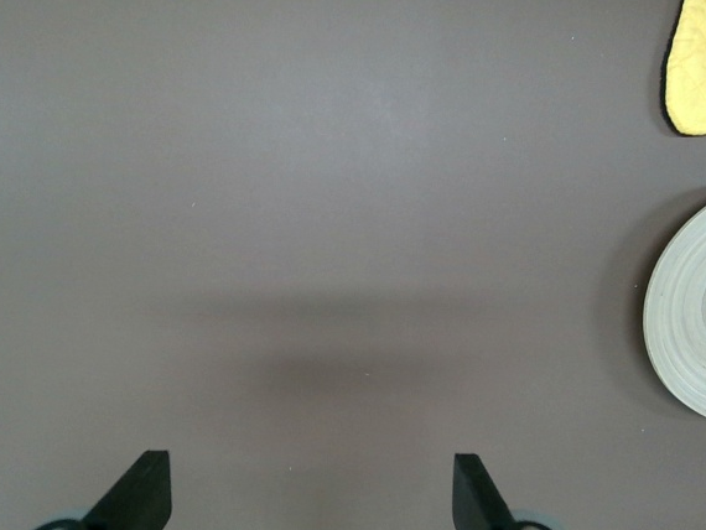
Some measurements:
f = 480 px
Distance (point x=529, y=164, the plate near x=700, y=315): 27.7 cm
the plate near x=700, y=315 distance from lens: 57.6 cm
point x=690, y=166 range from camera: 56.3 cm
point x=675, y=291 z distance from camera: 57.0 cm
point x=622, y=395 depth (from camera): 60.2 cm
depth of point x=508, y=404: 60.1 cm
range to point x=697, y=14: 52.4 cm
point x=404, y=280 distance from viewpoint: 57.7 cm
